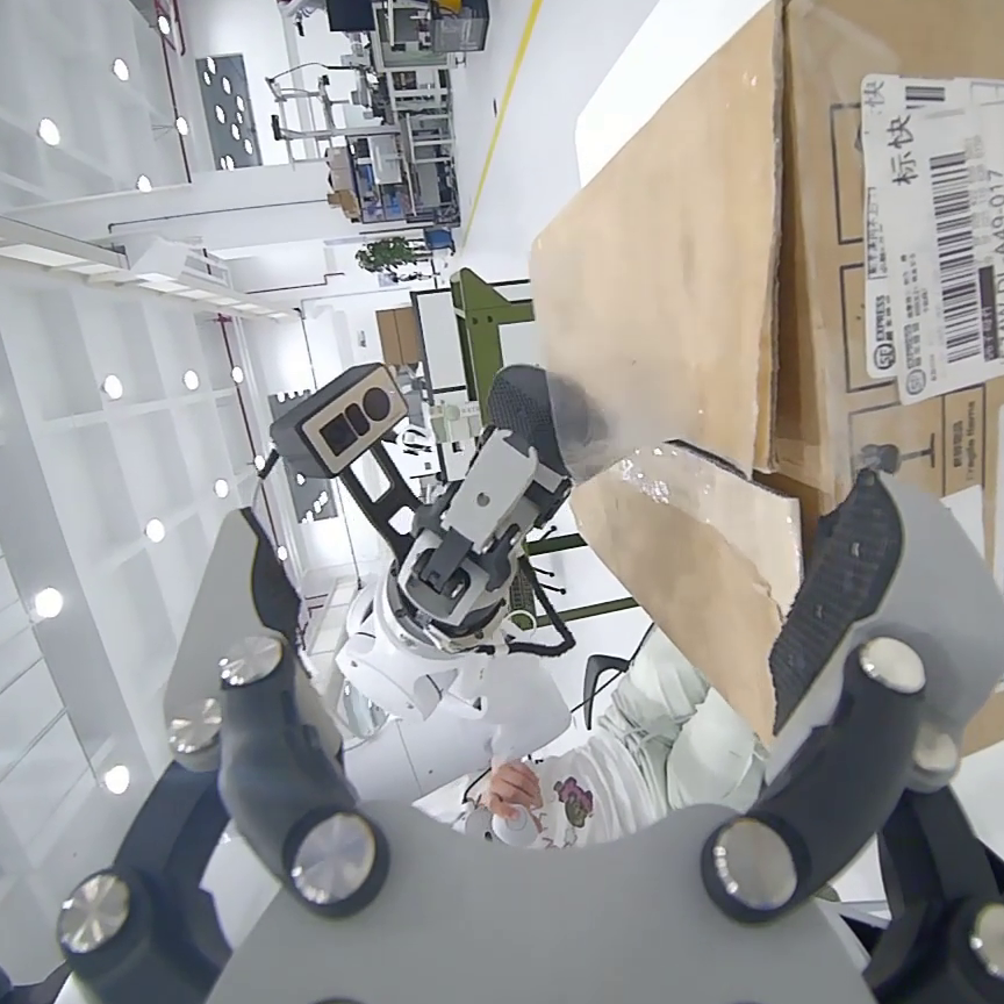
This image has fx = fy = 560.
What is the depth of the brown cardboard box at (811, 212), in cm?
16.6
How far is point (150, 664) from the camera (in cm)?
510.9
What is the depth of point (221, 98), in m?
5.781
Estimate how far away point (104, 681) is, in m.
4.604
